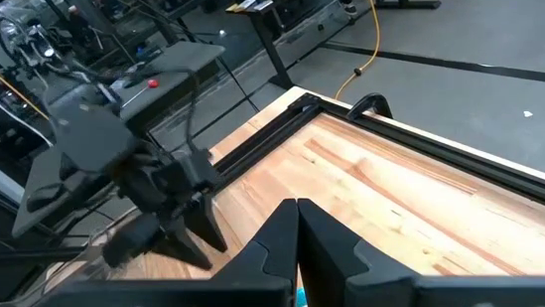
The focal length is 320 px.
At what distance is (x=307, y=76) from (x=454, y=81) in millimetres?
1266

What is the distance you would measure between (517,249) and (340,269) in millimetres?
392

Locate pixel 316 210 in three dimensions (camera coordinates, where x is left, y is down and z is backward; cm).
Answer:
(-1.3, 1.7, -9.4)

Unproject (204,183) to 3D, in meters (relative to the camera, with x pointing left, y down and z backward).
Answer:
(0.085, 0.037, -0.403)

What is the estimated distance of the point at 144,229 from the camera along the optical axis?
33.8 centimetres

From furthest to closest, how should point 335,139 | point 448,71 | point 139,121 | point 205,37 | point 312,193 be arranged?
point 205,37 > point 448,71 > point 139,121 > point 335,139 > point 312,193

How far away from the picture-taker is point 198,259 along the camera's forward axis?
0.380m

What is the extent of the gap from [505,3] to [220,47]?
2.444 m

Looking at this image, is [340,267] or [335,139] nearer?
[340,267]

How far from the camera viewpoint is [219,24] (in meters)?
3.586

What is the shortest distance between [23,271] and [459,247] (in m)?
0.705

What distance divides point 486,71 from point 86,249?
218.7cm

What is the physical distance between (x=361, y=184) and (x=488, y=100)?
1607 mm

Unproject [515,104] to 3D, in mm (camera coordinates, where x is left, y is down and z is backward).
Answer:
(-1225, -245, -1623)

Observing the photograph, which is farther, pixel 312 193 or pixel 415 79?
pixel 415 79

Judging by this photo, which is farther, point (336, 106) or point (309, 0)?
point (309, 0)

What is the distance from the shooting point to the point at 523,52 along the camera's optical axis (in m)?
1.890

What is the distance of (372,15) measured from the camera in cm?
330.4

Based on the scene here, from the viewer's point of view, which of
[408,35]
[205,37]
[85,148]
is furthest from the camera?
[205,37]

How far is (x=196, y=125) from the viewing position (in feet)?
10.053

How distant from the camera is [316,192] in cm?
55.1

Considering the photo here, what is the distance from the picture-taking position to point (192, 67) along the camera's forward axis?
0.980 metres

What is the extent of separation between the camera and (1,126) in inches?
108.13
